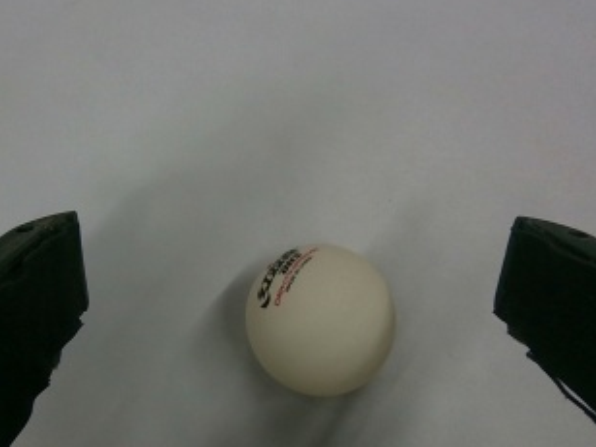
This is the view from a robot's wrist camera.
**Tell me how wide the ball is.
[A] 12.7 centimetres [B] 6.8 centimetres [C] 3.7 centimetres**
[C]

